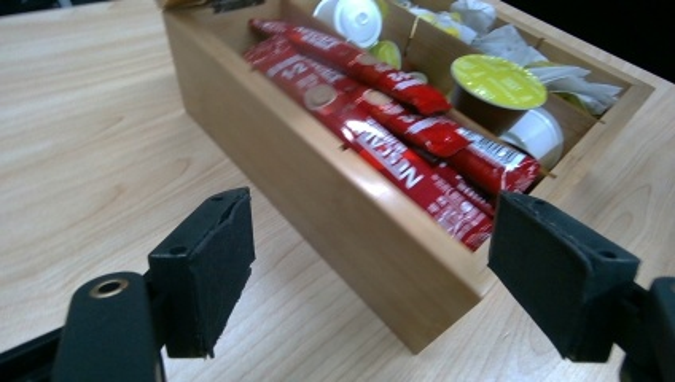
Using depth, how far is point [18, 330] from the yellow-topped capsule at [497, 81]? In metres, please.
0.262 metres
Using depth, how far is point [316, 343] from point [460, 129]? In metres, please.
0.128 metres
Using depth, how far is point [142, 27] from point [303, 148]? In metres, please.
0.272 metres
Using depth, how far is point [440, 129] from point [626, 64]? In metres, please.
0.431 metres
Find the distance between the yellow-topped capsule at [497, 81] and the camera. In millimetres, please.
186 millimetres
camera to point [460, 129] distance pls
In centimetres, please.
17.2 centimetres
